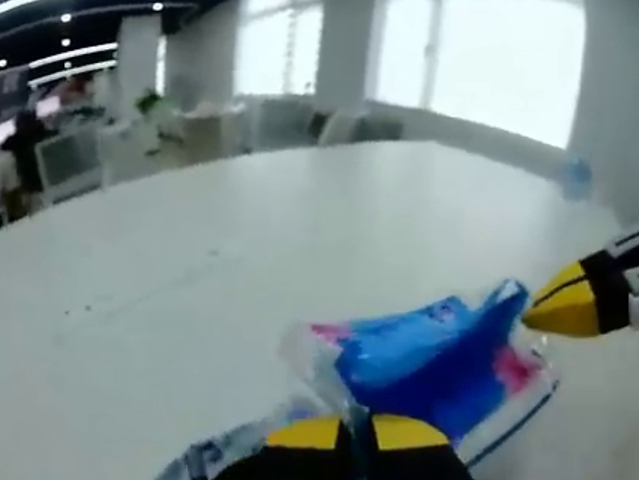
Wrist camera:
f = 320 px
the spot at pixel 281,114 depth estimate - 2347 millimetres
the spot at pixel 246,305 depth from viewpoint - 342 millimetres
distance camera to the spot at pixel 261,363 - 267 millimetres
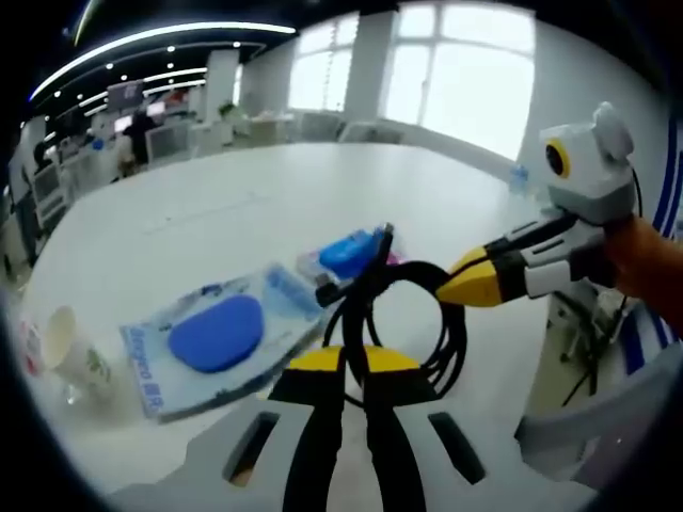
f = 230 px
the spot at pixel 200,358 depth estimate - 153 millimetres
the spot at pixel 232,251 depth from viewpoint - 299 millimetres
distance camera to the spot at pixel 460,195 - 707 millimetres
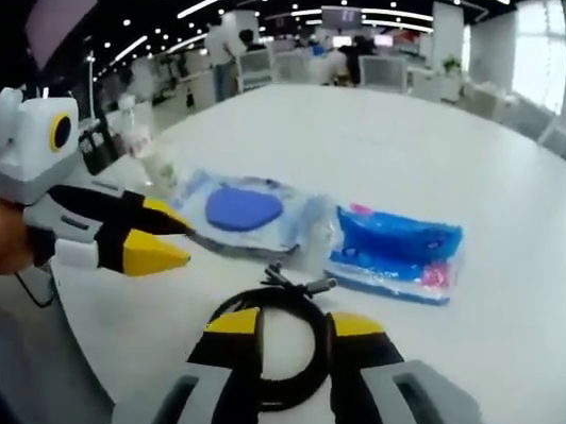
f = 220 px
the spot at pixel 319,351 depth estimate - 150 millimetres
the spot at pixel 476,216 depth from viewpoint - 235 millimetres
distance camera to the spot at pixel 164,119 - 3851 millimetres
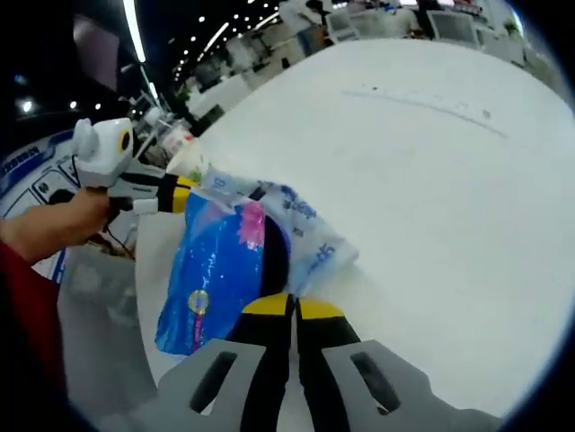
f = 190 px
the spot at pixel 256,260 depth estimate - 131 millimetres
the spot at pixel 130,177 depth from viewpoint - 175 millimetres
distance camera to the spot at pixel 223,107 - 1670 millimetres
